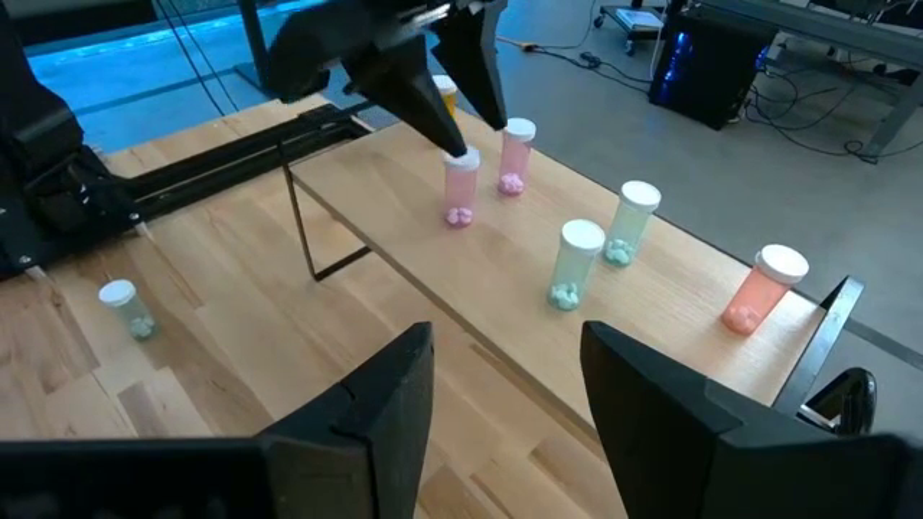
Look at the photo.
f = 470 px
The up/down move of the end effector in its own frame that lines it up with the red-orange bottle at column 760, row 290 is 65 mm down.
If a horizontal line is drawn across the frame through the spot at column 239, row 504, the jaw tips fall above it.
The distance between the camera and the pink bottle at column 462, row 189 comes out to 356 mm.
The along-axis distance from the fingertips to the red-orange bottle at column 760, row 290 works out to 170 mm.
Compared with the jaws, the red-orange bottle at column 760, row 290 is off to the right.
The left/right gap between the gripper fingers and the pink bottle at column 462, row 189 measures 18 mm left.
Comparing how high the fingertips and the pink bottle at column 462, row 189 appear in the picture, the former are lower.
